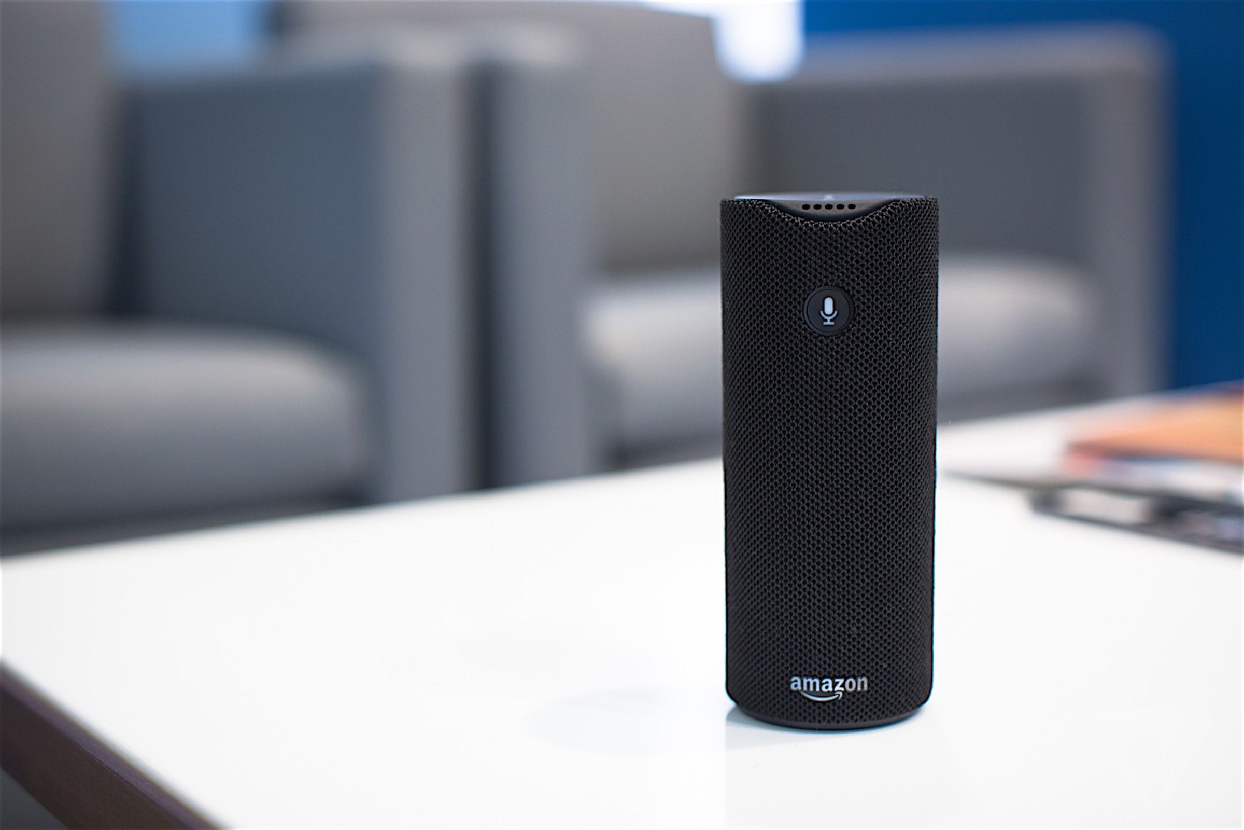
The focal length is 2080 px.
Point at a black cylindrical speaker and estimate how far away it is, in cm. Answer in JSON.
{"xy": [830, 454], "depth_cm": 66.8}
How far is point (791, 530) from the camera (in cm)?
67.2
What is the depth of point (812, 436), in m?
0.67
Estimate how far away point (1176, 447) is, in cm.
91.4
